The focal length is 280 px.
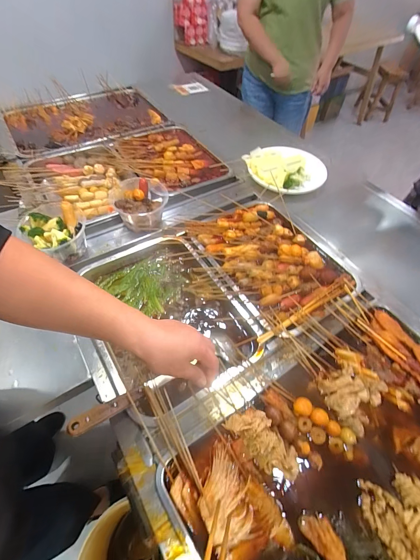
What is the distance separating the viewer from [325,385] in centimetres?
52.1

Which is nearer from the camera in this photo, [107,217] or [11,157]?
[107,217]

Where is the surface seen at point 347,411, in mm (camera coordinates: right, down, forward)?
(240, 231, 486)

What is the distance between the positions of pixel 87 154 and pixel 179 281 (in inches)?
23.79

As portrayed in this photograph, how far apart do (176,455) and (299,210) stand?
718mm

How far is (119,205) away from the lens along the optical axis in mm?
707

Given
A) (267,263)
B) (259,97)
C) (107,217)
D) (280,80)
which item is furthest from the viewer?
(259,97)

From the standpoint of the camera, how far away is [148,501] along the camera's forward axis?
413 mm

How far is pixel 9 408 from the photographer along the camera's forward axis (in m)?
0.48

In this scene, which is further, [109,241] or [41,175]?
[41,175]

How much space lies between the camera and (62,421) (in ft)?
3.91

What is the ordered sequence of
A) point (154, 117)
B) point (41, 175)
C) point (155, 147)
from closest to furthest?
point (41, 175)
point (155, 147)
point (154, 117)

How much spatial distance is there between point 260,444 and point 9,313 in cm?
36.0

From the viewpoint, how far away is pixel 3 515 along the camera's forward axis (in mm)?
504

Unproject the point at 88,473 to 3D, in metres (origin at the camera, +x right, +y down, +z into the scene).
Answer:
(-0.466, 0.741, 1.066)

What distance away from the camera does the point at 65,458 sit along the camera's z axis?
3.542ft

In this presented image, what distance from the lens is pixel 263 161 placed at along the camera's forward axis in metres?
0.94

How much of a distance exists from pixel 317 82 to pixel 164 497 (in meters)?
1.79

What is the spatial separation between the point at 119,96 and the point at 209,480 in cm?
140.7

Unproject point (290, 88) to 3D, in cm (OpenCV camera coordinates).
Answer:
(41.6, -99.8, 144.6)

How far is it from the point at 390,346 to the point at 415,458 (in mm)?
198

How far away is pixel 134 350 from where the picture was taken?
0.36 m

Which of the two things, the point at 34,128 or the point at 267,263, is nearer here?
the point at 267,263
